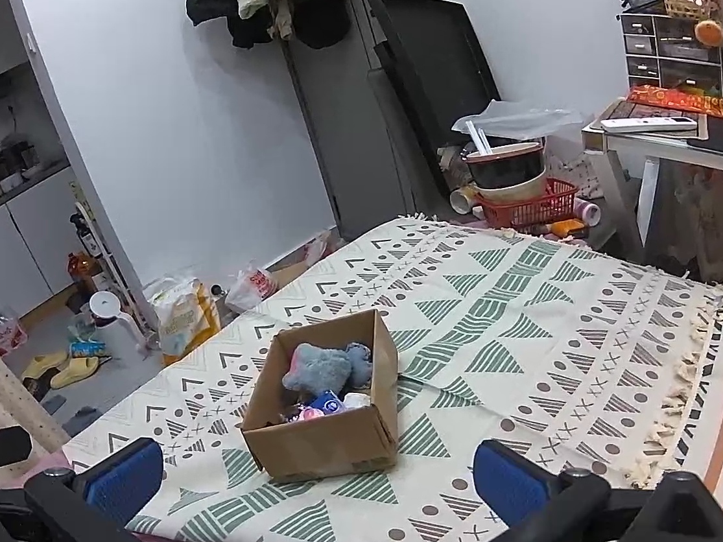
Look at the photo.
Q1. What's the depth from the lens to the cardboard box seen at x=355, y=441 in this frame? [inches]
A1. 19.4

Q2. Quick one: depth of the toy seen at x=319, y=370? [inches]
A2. 23.4

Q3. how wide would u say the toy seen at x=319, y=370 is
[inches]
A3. 2.9

